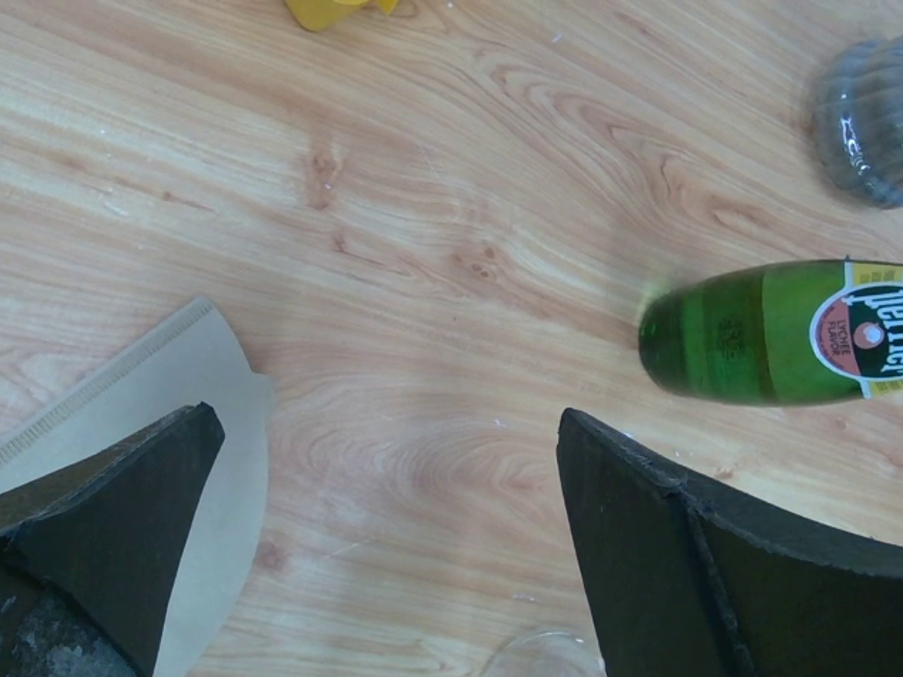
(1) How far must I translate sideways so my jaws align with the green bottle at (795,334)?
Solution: 17.2 cm right, roughly.
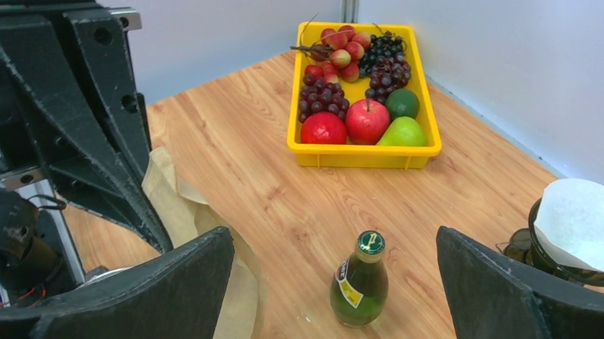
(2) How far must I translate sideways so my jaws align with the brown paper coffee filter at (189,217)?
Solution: 6.1 cm left, roughly.
